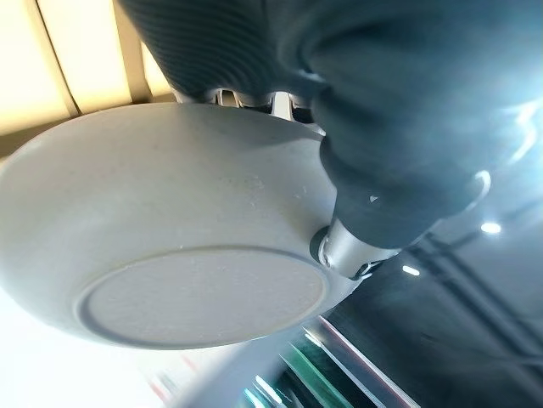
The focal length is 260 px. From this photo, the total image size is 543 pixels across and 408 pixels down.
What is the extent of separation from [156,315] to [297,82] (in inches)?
5.38

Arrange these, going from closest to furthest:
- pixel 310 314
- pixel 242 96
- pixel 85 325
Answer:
pixel 242 96 → pixel 85 325 → pixel 310 314

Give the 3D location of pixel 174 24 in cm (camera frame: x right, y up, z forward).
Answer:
(-2.4, 4.5, 6.2)

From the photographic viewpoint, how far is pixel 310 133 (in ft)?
0.33

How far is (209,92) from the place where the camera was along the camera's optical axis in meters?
0.09

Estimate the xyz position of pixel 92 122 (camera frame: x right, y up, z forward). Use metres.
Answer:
(-0.066, 0.034, 0.095)

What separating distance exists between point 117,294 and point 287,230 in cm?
8.1

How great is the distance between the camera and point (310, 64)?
6.5cm

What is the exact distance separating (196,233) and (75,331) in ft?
0.30

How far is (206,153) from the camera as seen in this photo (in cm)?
9.3

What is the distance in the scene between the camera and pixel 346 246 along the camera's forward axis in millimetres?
103

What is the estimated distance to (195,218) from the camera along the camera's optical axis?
98 millimetres

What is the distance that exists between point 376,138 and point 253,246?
0.216 ft

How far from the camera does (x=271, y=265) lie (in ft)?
0.41

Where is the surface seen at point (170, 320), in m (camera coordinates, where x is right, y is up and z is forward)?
(-0.062, -0.059, 0.156)

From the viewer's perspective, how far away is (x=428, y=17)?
44 mm

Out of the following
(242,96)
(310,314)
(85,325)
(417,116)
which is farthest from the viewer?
(310,314)

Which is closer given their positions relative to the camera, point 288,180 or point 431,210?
point 431,210

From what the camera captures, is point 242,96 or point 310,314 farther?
point 310,314

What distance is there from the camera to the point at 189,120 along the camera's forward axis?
0.09 m

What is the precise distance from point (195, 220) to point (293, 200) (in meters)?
0.04

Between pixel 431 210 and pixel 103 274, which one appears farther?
pixel 103 274

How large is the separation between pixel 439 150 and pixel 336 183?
0.092ft
